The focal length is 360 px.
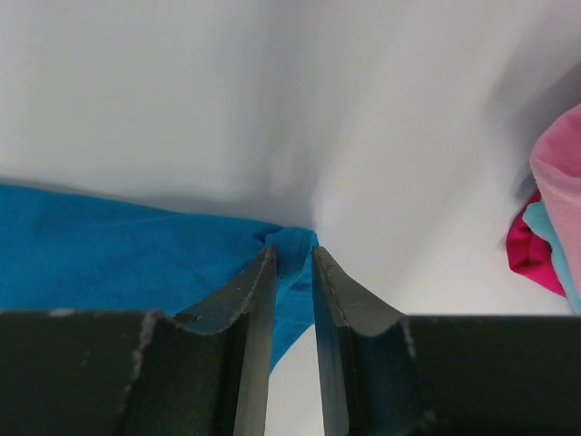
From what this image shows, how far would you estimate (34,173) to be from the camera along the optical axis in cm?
13.7

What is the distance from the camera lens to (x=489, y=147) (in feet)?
0.570

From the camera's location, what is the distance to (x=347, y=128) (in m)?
0.155

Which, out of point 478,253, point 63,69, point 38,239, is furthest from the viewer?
point 478,253

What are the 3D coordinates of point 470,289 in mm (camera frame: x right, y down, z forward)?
(109, 42, 218)

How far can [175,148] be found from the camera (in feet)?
0.472

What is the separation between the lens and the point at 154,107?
0.444 feet

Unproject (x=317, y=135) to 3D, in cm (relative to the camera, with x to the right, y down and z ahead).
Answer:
(1.0, -3.7, 15.4)

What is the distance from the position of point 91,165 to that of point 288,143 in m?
0.080

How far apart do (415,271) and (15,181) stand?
0.635 ft

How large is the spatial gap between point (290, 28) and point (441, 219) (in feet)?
0.395

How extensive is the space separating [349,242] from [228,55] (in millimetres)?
104

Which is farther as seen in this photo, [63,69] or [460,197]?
[460,197]

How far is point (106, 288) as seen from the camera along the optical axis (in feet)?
0.565

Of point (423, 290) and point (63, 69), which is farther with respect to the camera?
point (423, 290)

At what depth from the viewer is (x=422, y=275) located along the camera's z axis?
204mm

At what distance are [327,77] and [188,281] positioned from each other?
0.114 metres

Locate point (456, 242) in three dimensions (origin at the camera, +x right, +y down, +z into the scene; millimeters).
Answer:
(90, 12, 198)

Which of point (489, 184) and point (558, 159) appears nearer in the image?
point (558, 159)

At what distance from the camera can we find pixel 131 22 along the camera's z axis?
0.122 m

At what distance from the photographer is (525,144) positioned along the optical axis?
0.178 metres

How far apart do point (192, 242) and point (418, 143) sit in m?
0.114

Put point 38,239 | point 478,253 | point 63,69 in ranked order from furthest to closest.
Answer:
point 478,253 → point 38,239 → point 63,69
